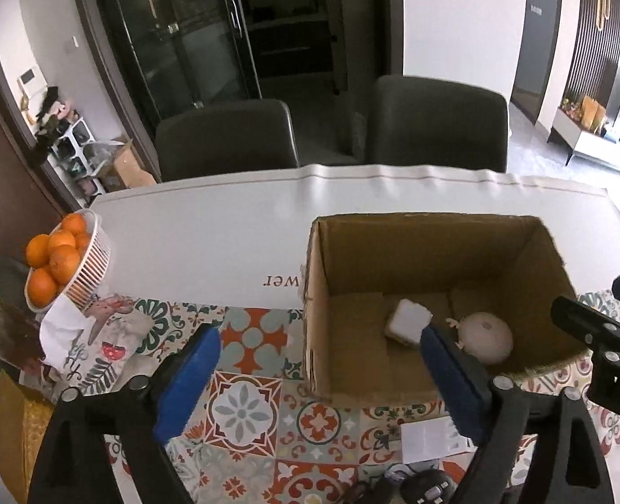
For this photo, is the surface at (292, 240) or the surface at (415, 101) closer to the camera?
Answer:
The surface at (292, 240)
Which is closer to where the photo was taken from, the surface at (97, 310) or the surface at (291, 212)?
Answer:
The surface at (97, 310)
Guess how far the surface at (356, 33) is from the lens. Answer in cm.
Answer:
105.0 cm
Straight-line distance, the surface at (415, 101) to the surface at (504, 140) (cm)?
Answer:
26.1 cm
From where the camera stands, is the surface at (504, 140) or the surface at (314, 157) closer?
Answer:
The surface at (504, 140)
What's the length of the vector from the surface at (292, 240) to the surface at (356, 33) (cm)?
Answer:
126.5 cm
